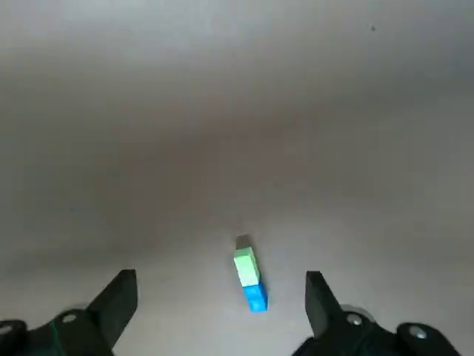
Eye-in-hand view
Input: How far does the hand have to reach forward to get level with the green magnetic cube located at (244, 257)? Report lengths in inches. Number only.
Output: 6.7
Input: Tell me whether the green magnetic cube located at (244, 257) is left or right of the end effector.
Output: right
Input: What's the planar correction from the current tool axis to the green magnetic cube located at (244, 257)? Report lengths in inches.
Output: 0.5 right, then 2.3 down
